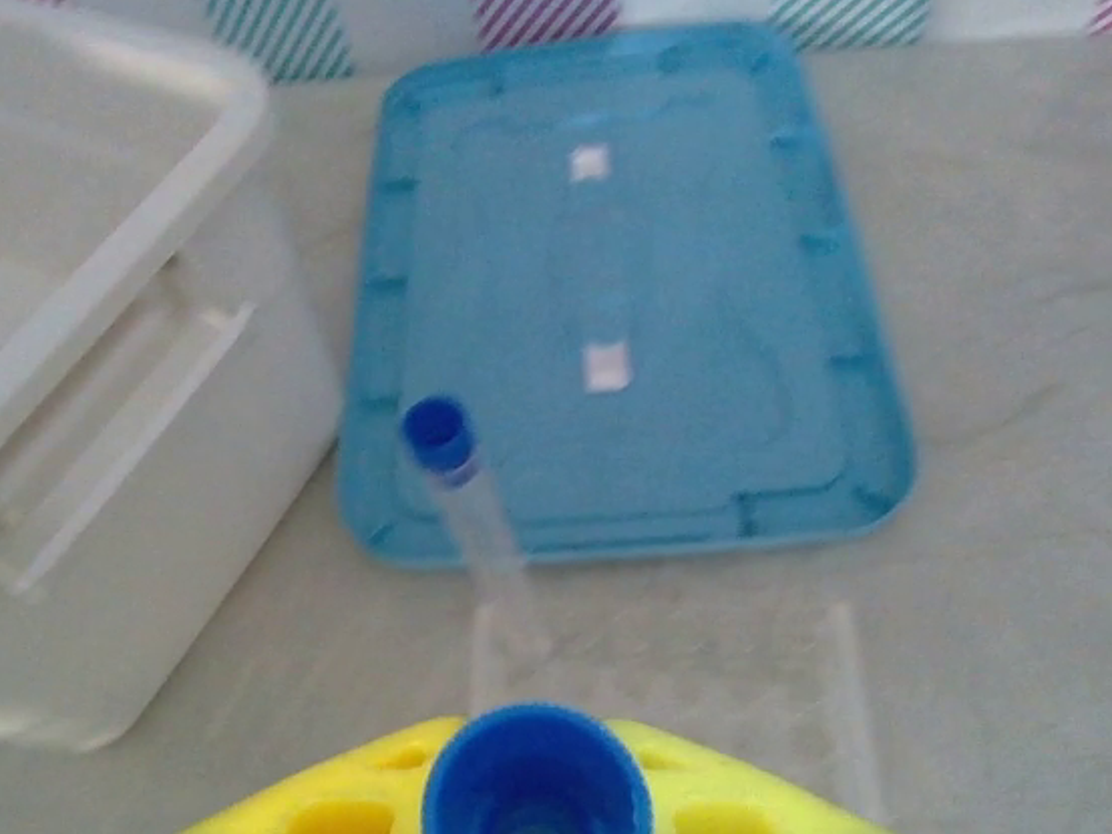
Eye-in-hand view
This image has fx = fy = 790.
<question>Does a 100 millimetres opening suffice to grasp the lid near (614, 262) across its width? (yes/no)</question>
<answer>No.</answer>
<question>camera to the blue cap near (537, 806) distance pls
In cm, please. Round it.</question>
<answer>7</answer>
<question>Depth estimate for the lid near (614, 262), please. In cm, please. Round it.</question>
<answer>40</answer>
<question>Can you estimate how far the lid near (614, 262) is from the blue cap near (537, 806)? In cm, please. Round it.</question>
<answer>36</answer>
